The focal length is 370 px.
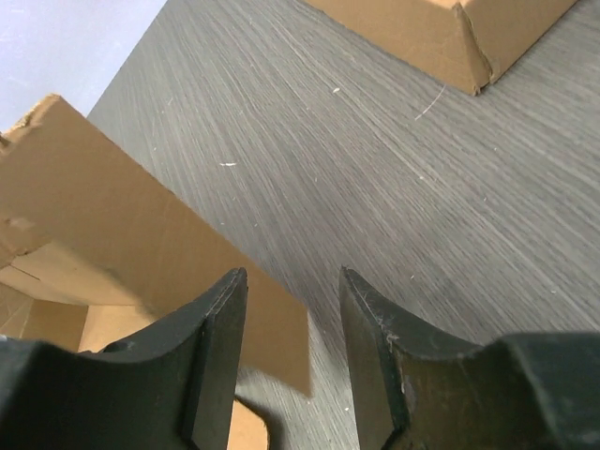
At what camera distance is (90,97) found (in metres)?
0.712

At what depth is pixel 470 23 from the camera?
0.171 meters

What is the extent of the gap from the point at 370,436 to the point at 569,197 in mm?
151

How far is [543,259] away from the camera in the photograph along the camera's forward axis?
16.8cm

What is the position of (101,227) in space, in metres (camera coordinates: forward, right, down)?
(0.136, -0.072, -0.001)

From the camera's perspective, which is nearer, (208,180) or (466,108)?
(466,108)

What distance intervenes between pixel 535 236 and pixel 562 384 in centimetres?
16.9

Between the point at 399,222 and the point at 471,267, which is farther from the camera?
the point at 399,222

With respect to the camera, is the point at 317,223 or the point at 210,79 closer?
the point at 317,223

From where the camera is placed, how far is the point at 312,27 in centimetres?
33.0

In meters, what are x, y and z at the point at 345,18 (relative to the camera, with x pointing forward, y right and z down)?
(0.286, 0.040, -0.165)

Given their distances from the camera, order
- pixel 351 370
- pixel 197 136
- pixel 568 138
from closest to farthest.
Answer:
pixel 351 370 → pixel 568 138 → pixel 197 136

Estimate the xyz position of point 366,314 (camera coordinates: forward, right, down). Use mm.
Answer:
(94, 18, 22)

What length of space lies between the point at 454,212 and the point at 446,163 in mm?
31

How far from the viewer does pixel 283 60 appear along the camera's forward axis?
34.4 centimetres

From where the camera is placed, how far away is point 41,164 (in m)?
0.123

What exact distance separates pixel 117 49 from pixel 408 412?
0.787 metres

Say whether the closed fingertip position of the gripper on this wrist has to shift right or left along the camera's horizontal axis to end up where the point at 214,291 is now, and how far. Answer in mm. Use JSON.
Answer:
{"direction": "left", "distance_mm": 23}

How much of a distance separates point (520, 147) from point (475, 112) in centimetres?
3.5

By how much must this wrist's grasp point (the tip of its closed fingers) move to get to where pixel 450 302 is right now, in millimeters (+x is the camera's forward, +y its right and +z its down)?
(39, 82, 20)

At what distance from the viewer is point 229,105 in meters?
0.378

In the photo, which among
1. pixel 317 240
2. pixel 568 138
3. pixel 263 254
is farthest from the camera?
pixel 263 254

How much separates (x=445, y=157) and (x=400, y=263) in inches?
2.67

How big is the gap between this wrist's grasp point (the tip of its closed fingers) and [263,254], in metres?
0.135

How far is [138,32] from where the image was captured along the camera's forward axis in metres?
0.661

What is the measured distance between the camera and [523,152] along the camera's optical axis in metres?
0.188

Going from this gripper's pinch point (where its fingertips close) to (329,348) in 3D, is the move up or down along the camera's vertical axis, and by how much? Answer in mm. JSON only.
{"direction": "down", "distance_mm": 54}
